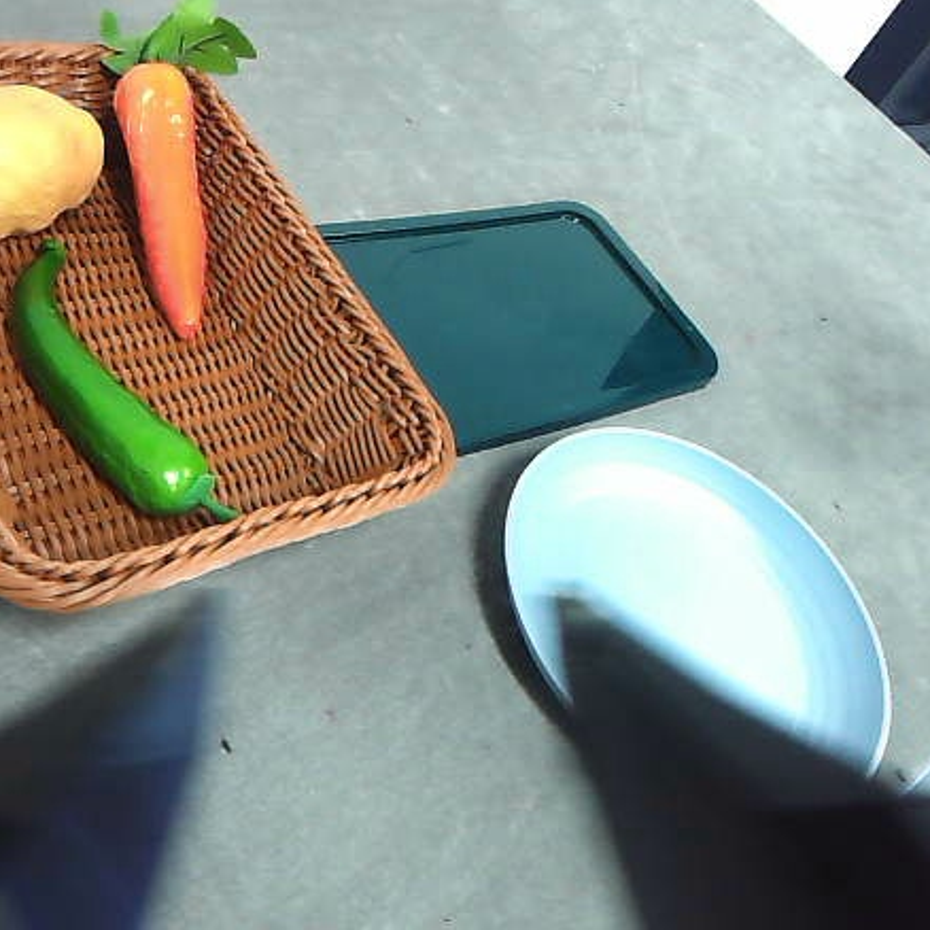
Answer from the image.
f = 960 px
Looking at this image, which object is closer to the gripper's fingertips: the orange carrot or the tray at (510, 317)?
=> the orange carrot
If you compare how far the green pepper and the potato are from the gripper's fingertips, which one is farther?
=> the potato
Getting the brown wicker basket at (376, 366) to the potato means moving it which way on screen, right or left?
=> left
